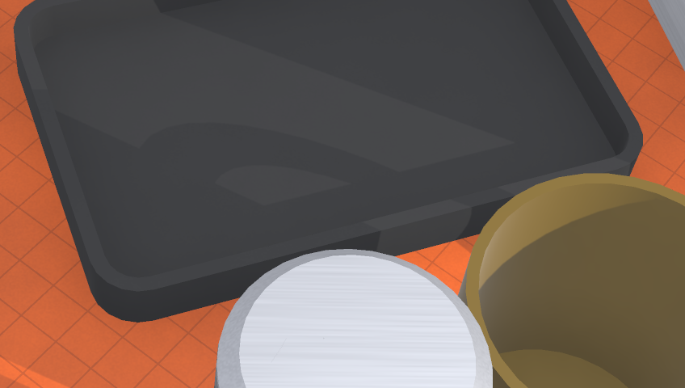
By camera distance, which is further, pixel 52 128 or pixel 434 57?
pixel 434 57

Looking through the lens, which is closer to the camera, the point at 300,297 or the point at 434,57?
the point at 300,297

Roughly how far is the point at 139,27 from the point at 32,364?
0.124 metres

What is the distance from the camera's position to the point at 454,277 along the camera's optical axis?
1.554ft

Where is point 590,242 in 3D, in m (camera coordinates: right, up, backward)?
(0.064, -0.013, -0.412)

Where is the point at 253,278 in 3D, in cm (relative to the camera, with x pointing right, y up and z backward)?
(-2.6, -2.4, -45.6)

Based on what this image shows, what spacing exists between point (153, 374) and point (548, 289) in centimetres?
11.2

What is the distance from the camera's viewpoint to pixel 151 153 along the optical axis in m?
0.484

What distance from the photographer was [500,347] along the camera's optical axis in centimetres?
45.2

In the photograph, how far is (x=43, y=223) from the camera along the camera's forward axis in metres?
0.469

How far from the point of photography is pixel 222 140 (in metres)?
0.490

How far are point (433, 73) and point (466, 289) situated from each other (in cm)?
15.8

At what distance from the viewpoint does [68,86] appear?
1.626 ft

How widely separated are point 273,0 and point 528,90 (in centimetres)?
8.9

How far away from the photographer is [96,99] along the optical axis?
0.494m

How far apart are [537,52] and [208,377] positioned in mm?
162

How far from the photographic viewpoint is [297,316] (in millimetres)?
304

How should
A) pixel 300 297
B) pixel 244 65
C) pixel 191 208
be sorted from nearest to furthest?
pixel 300 297 < pixel 191 208 < pixel 244 65

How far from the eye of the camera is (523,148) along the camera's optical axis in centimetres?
50.1

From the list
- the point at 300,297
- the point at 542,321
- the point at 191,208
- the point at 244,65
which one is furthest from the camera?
the point at 244,65

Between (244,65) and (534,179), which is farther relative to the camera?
(244,65)

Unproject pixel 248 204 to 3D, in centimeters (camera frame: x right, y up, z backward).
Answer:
(-2.8, -0.3, -47.7)
